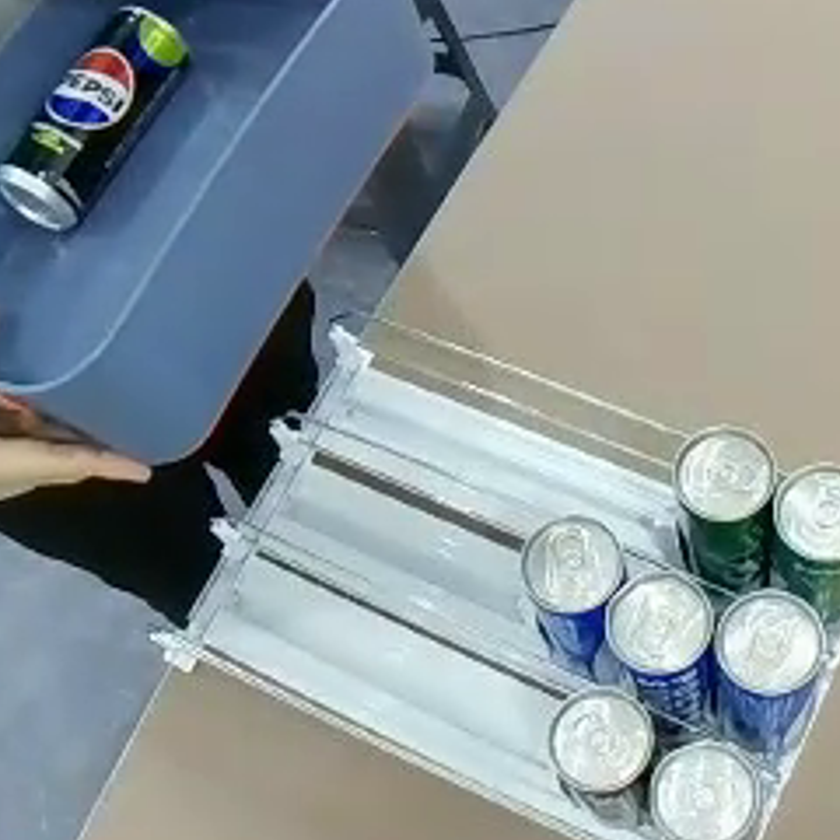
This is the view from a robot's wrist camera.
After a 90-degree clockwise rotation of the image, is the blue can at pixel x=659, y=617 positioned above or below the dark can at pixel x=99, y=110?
below

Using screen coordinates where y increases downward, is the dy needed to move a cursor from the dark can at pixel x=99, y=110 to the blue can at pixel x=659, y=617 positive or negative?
positive

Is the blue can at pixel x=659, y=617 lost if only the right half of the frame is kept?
no

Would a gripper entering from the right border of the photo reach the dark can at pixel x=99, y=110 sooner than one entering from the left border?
no

